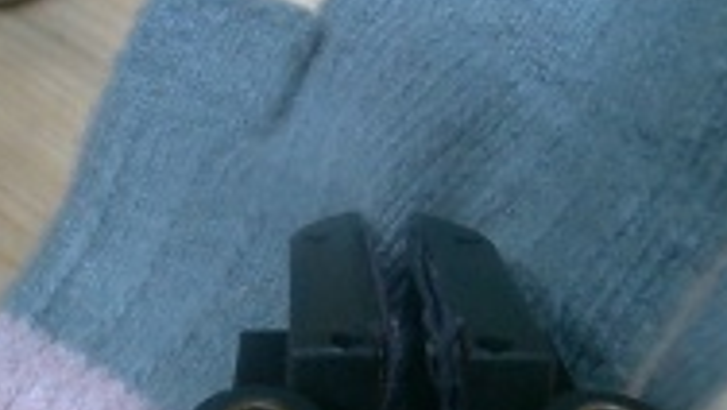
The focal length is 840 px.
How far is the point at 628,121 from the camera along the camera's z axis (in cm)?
10.1

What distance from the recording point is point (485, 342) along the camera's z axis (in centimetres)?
7.5

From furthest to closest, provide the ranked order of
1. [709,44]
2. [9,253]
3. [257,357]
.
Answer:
1. [9,253]
2. [709,44]
3. [257,357]

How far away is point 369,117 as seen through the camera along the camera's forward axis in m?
0.108

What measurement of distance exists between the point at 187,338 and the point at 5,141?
12.1 centimetres

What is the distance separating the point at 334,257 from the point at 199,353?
26 mm

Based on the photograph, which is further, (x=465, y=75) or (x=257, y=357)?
(x=465, y=75)

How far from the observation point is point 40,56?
0.212 m

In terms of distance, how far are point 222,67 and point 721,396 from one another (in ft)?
0.355

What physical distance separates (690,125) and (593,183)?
0.012m

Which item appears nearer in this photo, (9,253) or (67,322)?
(67,322)

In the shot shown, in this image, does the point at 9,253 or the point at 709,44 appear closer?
the point at 709,44

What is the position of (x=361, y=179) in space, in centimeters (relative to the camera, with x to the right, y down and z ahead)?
(0.0, -0.3, 10.3)

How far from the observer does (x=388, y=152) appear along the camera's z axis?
10.4 cm

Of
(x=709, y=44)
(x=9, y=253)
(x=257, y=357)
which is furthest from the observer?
(x=9, y=253)

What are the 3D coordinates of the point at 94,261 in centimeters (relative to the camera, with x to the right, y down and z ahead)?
(-3.7, 0.8, 11.2)

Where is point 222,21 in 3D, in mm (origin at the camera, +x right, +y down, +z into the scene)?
(-20, -26, 118)

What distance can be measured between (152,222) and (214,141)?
0.54 inches

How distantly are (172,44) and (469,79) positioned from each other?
1.67 inches

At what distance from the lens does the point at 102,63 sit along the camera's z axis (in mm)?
208

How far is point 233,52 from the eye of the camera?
11.6 cm

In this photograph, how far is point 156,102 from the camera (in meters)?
0.117

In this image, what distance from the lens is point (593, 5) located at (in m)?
0.110
